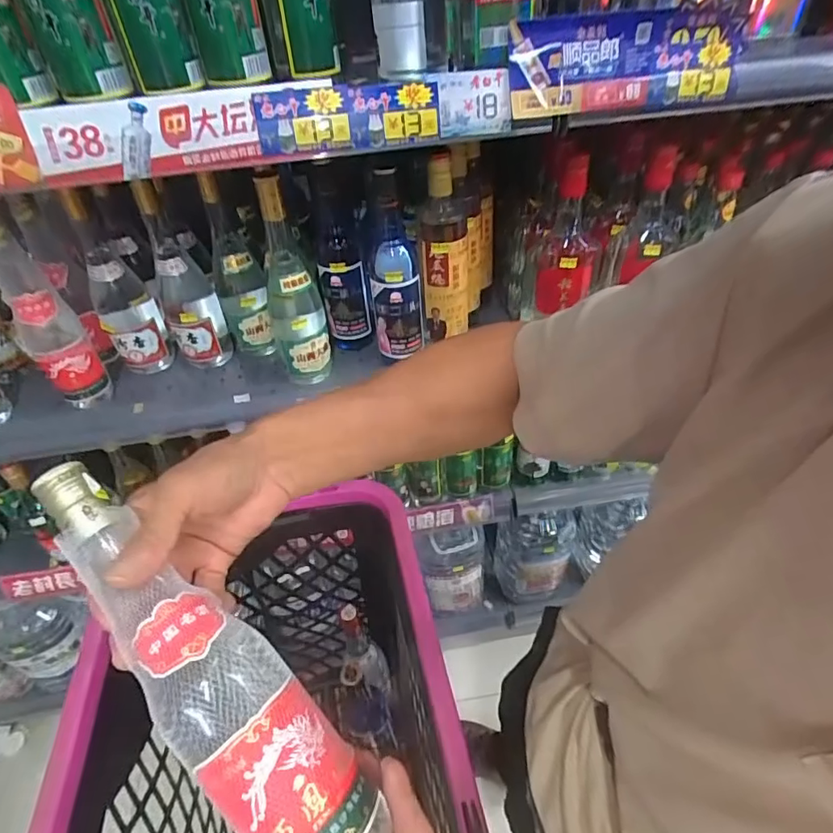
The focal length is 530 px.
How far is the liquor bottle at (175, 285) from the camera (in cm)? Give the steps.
Edge pixels: (146, 180), (213, 367)
True size ≈ 26.8 cm
Apparent size = √((213 − 146)² + (367 − 180)²) = 199 px
Depth = focal length × true size ÷ apparent size = 530 × 26.8 ÷ 199 = 71.4 cm
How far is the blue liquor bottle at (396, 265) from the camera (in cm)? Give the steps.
Edge pixels: (383, 167), (402, 359)
True size ≈ 24.5 cm
Apparent size = √((402 − 383)² + (359 − 167)²) = 193 px
Depth = focal length × true size ÷ apparent size = 530 × 24.5 ÷ 193 = 67.3 cm
